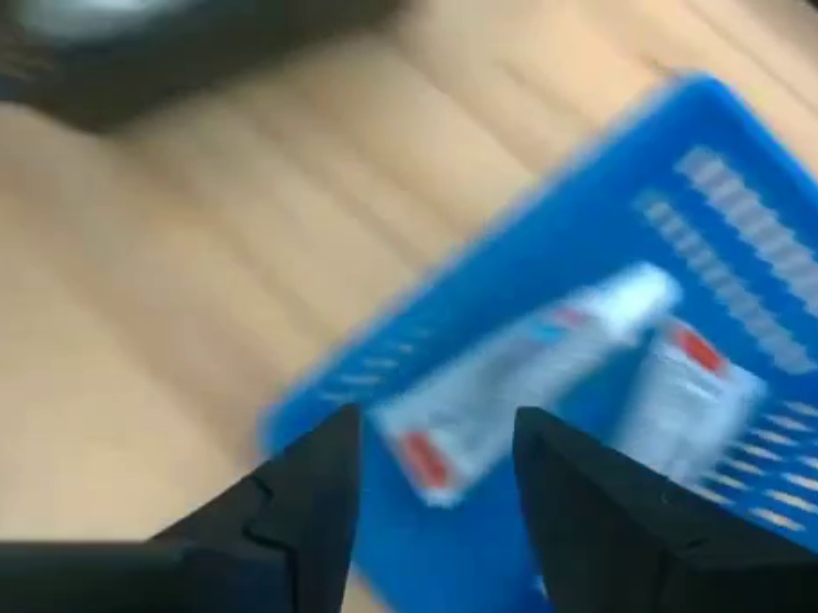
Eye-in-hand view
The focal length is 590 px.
Which direction along each gripper axis, and how far, to get the fingertips on the blue basket at pixel (x=689, y=196)? A rough figure will do. 8cm to the right, 3cm up and 9cm forward to get there.
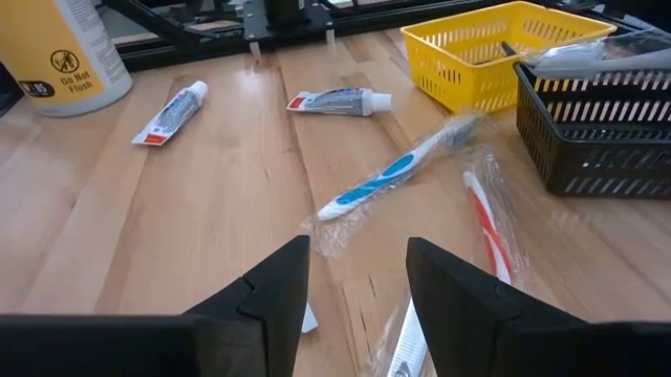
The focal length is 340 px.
Which direction along each gripper axis, and how far, to get the fingertips on the small tube at pixel (x=182, y=106)? A rough figure will do. 16cm to the left, 2cm up and 26cm forward to get there.
